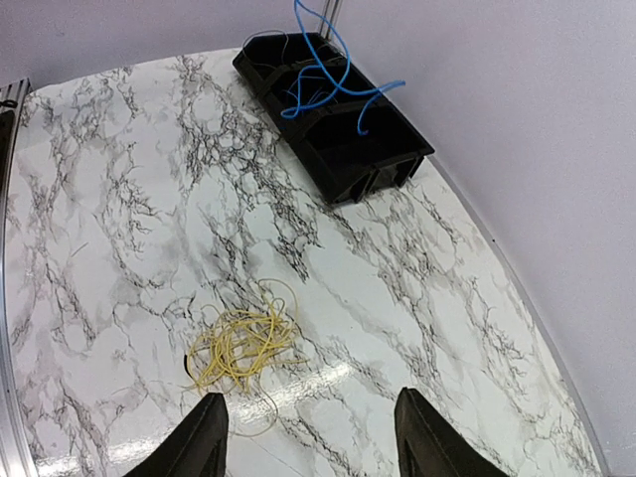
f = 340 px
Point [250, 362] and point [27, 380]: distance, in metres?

Roughly 0.270 meters

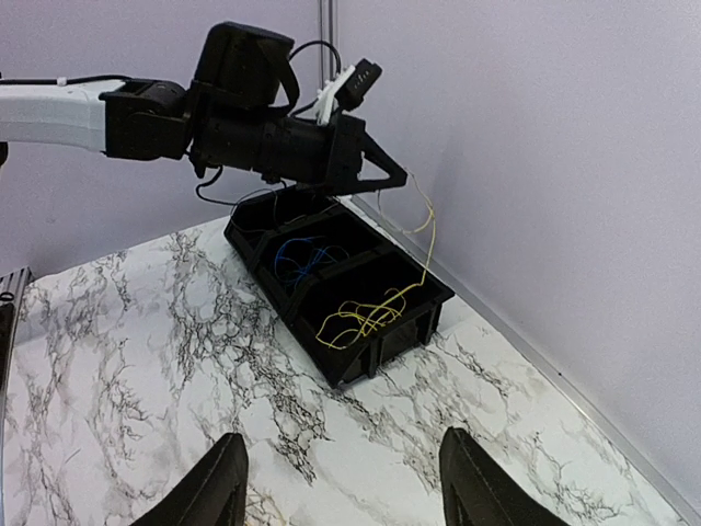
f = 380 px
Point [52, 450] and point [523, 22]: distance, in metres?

Roughly 0.762 meters

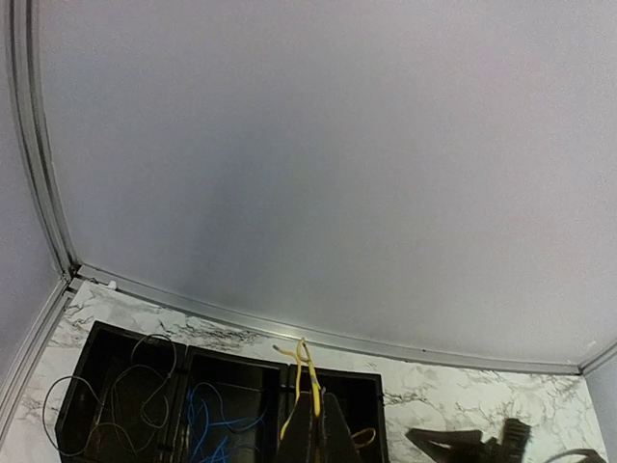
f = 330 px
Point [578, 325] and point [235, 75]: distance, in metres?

Roughly 0.731 meters

